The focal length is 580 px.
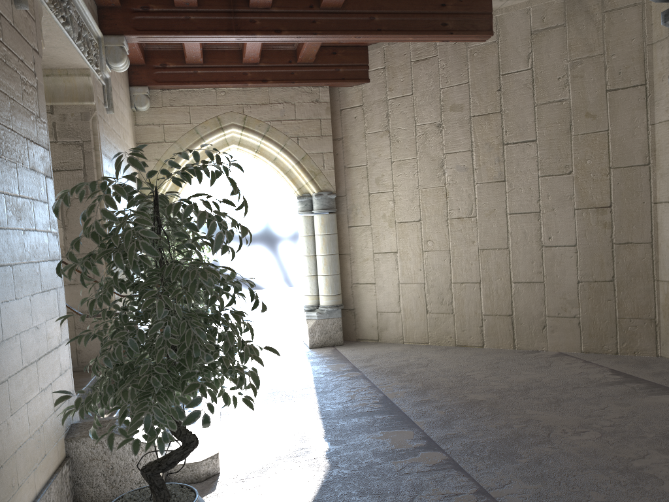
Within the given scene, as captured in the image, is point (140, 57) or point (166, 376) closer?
point (166, 376)

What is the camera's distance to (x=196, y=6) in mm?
4608

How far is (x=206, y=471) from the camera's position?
3.11 m

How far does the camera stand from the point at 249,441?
12.0 feet

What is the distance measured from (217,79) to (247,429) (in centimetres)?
389

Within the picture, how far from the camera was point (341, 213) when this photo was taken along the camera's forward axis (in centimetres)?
682

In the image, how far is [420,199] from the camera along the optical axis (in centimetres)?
624

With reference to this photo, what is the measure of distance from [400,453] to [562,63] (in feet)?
13.1

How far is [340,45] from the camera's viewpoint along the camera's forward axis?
6332 mm

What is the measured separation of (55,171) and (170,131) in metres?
2.24

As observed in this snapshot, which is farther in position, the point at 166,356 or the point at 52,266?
the point at 52,266

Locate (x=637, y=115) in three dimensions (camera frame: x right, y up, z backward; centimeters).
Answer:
(264, 141, -504)

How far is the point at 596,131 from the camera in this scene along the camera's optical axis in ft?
17.1

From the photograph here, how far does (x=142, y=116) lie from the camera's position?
6136mm

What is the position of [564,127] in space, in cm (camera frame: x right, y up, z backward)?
(214, 140, -537)

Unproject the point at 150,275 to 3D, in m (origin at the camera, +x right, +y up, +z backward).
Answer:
(-0.64, 0.01, -2.03)

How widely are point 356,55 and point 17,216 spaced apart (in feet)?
15.9

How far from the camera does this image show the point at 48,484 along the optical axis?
243 centimetres

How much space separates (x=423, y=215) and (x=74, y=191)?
15.1 ft

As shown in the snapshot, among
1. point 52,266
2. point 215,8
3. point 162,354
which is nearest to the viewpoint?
point 162,354

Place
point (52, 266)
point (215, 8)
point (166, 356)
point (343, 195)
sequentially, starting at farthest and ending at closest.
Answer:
1. point (343, 195)
2. point (215, 8)
3. point (52, 266)
4. point (166, 356)

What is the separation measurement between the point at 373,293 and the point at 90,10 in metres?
3.95

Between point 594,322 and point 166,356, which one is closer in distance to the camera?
point 166,356
